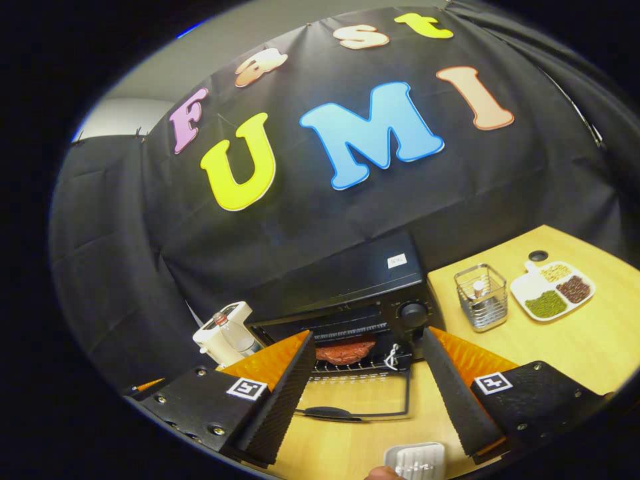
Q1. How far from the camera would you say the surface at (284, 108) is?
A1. 55.6 cm

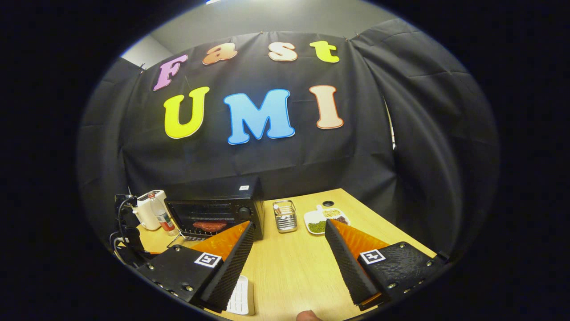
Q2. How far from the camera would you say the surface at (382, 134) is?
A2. 70.1 cm

